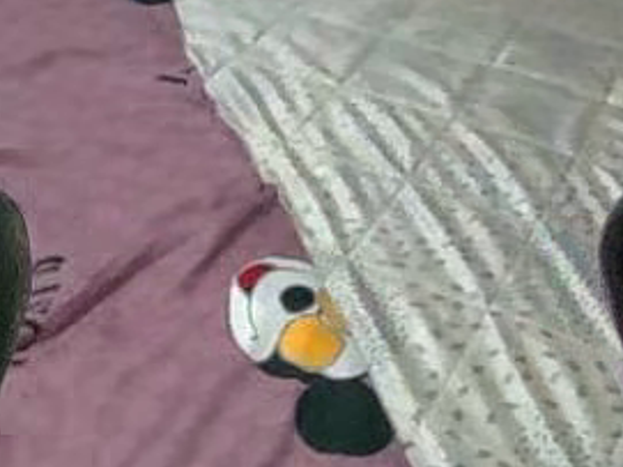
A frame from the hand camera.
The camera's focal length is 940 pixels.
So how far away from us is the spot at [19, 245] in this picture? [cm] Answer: Around 10.2 cm
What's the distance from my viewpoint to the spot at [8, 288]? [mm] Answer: Around 97 mm
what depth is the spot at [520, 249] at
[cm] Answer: Around 60.3 cm
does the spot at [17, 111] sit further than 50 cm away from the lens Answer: Yep
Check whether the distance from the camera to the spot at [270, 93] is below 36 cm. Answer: Nope
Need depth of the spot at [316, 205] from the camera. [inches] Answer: Around 24.3 in
